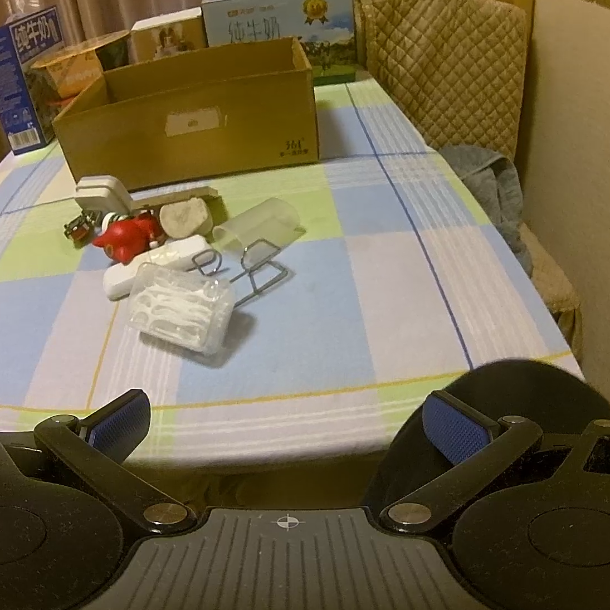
Ignore everything else; how wide is the wood slice seen at <184, 218>? A rough figure will do.
roughly 5 centimeters

What is the true 3D distance from the grey cloth seen at <488, 181> to the white case seen at <152, 271>? A rough figure will do.
roughly 80 centimeters

Distance from the frosted plastic cup seen at <260, 225> to the quilted chair seen at <444, 52>? A rough figure will do.
roughly 70 centimeters

I want to know how far the open cardboard box seen at <199, 125> is from the white plug adapter seen at <101, 191>. A rough figure will do.
roughly 14 centimeters

